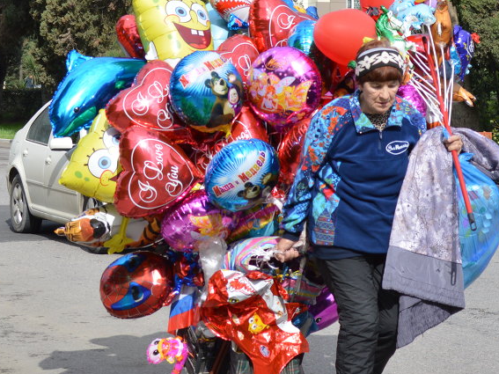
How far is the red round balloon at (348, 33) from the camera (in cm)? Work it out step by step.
Opposite edges: (365, 12), (324, 54)
Actual span ≈ 28.1 cm
Span in the image = sqrt((365 - 324)^2 + (54 - 12)^2) = 59 px
Focal length ≈ 1190 px
Depth = focal length * actual span / span in the image = 1190 * 28.1 / 59 = 566.8 cm
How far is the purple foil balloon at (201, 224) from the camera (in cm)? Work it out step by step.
Opposite edges: (171, 248), (220, 209)
Actual span ≈ 30.7 cm
Span in the image = sqrt((220 - 171)^2 + (248 - 209)^2) = 63 px
Depth = focal length * actual span / span in the image = 1190 * 30.7 / 63 = 579.9 cm
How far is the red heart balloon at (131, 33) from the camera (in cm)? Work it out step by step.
Opposite edges: (124, 14), (136, 58)
Actual span ≈ 25.3 cm
Span in the image = sqrt((136 - 124)^2 + (58 - 14)^2) = 46 px
Depth = focal length * actual span / span in the image = 1190 * 25.3 / 46 = 654.5 cm
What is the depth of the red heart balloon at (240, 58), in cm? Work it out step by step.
Opposite edges: (218, 47), (247, 79)
Actual span ≈ 22.3 cm
Span in the image = sqrt((247 - 218)^2 + (79 - 47)^2) = 43 px
Depth = focal length * actual span / span in the image = 1190 * 22.3 / 43 = 617.1 cm
